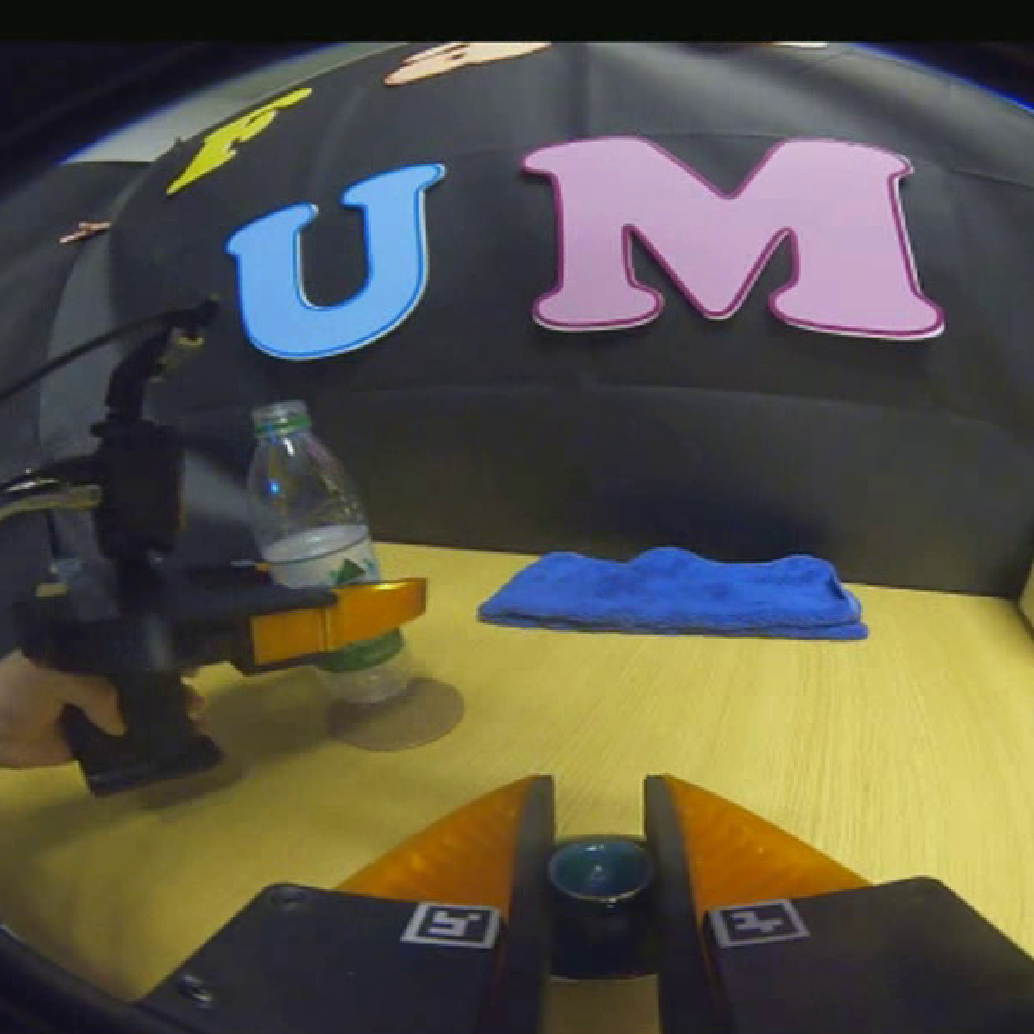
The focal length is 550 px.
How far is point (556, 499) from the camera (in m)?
0.60
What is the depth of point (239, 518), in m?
0.71
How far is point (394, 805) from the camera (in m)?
0.28
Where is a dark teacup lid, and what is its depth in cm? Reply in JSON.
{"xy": [598, 874], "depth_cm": 10.2}
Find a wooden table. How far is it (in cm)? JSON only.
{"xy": [869, 762], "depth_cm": 29.6}
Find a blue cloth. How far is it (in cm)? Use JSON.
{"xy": [675, 592], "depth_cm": 51.5}
